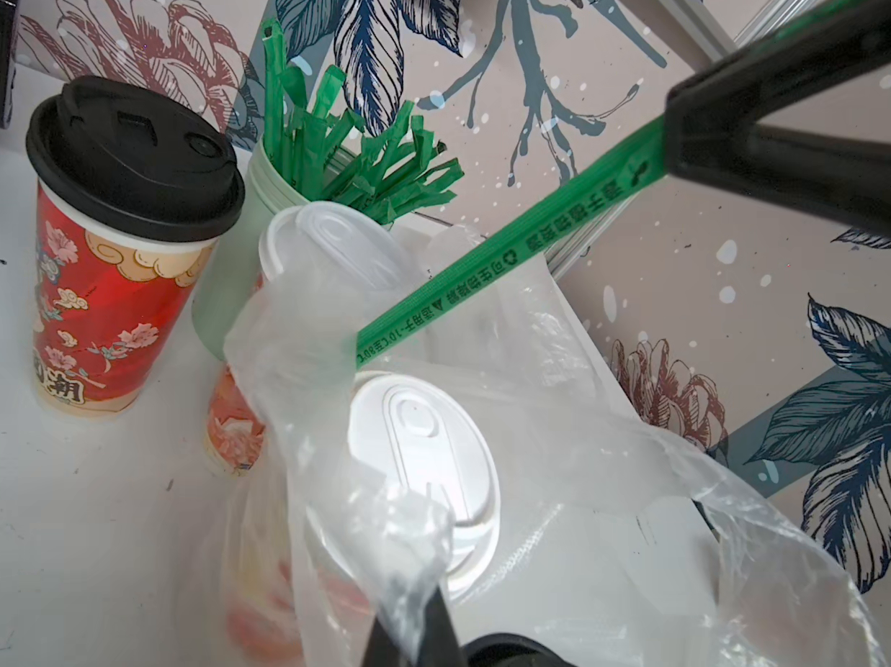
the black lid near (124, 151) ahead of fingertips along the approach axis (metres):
0.144
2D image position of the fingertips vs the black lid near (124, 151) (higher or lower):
lower
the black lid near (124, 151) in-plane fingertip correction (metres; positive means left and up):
[0.115, 0.057]
